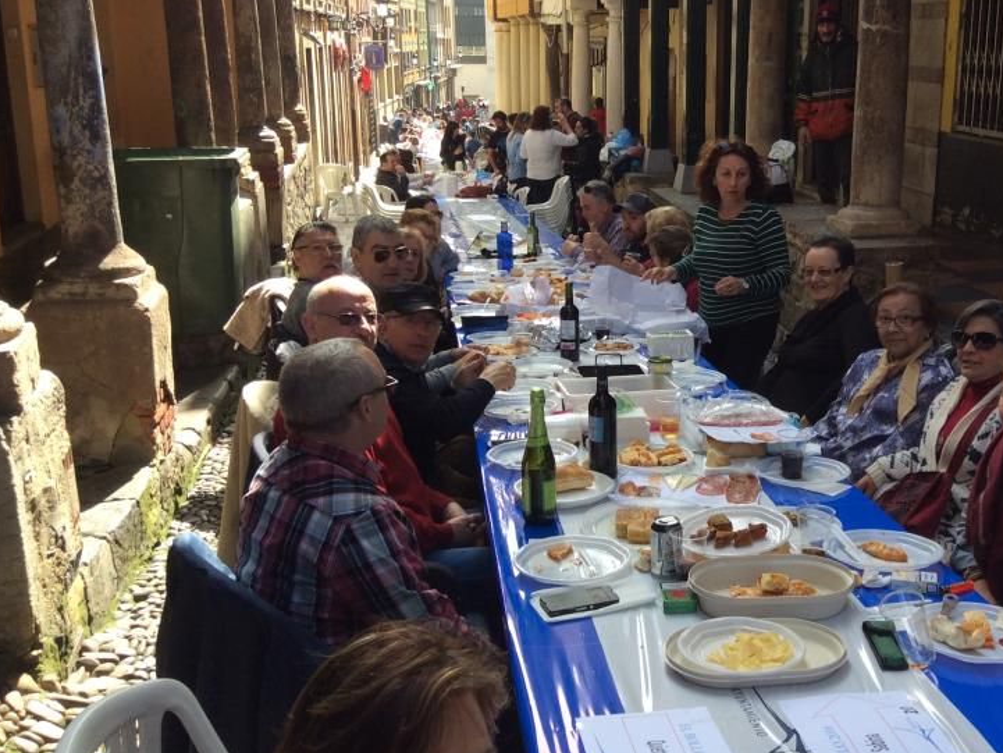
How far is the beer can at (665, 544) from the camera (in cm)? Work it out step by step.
Edges: (665, 515), (668, 581)
Real span ≈ 15.7 cm
Span in the image = √((668 - 665)² + (581 - 515)²) = 66 px
Focal length ≈ 1120 px
Depth = focal length × real span / span in the image = 1120 × 15.7 / 66 = 266.4 cm
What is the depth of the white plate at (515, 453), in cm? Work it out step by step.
Edges: (487, 459), (577, 447)
Real span ≈ 29.0 cm
Span in the image = √((577 - 487)² + (459 - 447)²) = 91 px
Depth = focal length × real span / span in the image = 1120 × 29.0 / 91 = 356.9 cm
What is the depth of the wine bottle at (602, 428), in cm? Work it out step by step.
Edges: (602, 365), (602, 474)
Real span ≈ 33.2 cm
Span in the image = 474 - 365 = 109 px
Depth = focal length × real span / span in the image = 1120 × 33.2 / 109 = 341.1 cm
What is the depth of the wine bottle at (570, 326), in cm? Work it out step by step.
Edges: (571, 282), (568, 360)
Real span ≈ 33.8 cm
Span in the image = √((571 - 568)² + (360 - 282)²) = 78 px
Depth = focal length × real span / span in the image = 1120 × 33.8 / 78 = 485.3 cm
